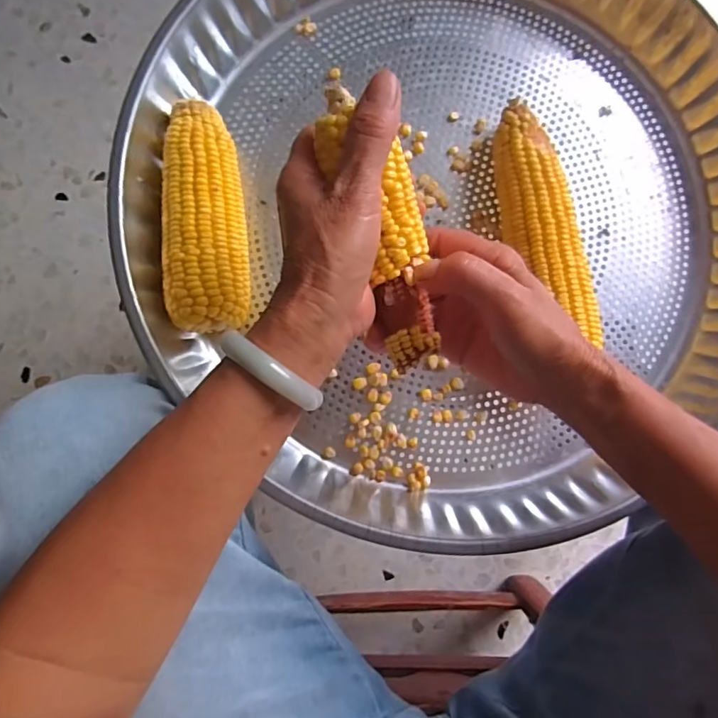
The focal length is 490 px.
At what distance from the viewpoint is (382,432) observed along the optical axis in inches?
15.38

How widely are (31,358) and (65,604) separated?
64.7cm

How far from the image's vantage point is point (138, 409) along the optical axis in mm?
291

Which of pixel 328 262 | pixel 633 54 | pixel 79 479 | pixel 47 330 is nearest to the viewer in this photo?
pixel 328 262

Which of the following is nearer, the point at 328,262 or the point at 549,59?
the point at 328,262

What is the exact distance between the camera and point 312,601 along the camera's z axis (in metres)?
0.377

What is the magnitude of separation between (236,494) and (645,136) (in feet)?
1.468

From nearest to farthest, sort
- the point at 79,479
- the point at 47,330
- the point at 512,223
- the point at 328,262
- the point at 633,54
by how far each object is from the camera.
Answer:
the point at 328,262 → the point at 79,479 → the point at 512,223 → the point at 633,54 → the point at 47,330

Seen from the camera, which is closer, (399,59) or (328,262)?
(328,262)

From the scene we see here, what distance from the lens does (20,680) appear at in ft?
0.677

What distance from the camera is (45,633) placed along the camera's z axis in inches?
8.27

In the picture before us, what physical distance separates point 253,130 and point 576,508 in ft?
1.294

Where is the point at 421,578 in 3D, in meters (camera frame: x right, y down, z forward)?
(0.094, 0.321, 0.720)

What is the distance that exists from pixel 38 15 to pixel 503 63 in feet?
2.523

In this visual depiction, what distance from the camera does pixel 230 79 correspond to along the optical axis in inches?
16.34

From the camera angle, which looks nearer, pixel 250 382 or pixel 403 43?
pixel 250 382

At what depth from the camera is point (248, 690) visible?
1.005 ft

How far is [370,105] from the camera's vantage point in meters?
0.234

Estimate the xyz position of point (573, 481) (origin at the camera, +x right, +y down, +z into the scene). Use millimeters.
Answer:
(170, 95, 379)

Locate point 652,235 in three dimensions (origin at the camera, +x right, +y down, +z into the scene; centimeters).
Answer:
(25.8, -10.9, 41.6)

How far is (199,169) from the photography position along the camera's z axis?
0.354 m

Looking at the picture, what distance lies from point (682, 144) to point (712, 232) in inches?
3.30

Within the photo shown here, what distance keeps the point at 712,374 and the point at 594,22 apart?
0.325 meters
